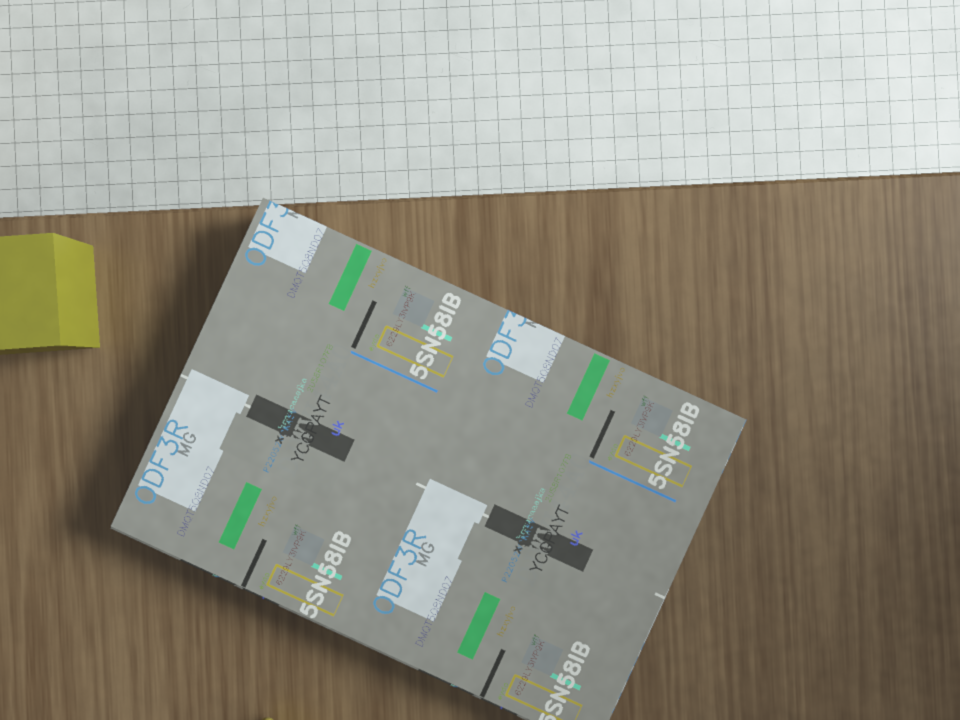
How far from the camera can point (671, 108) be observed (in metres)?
1.09

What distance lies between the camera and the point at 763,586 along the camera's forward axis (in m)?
0.45

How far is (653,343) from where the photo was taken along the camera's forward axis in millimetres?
446

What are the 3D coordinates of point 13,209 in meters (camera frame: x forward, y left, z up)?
(1.089, 0.466, 0.150)

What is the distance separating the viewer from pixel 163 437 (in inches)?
16.48

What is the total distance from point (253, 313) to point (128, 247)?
0.227 ft

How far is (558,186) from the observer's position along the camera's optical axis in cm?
108.9

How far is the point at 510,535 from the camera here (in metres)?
0.42

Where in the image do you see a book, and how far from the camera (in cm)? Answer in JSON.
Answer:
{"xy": [427, 472], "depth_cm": 41.8}

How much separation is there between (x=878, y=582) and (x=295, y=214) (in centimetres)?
27.7

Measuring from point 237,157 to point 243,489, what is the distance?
2.403ft

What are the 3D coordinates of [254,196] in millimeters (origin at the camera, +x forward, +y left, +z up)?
(1089, 225, 163)

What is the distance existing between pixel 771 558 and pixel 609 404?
0.321 ft

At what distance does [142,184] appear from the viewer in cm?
108.9

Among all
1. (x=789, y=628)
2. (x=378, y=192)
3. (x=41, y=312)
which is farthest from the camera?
(x=378, y=192)

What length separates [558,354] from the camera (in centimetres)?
41.9

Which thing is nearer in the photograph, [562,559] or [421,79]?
[562,559]

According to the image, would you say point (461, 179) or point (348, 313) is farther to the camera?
point (461, 179)
